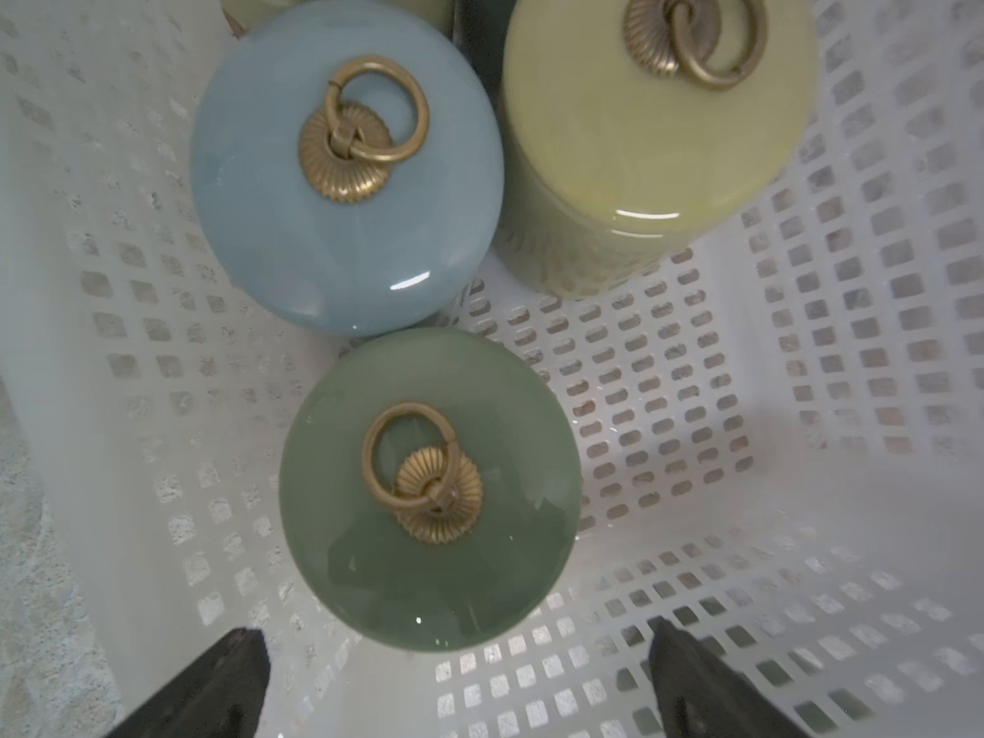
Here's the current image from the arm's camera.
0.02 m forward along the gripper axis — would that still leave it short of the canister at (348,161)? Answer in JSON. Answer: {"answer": true}
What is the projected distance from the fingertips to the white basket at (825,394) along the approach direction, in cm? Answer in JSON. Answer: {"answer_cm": 9.8}
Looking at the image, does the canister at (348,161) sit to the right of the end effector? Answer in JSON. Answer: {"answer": false}
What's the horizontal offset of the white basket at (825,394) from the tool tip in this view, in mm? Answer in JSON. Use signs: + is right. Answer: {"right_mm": 152}
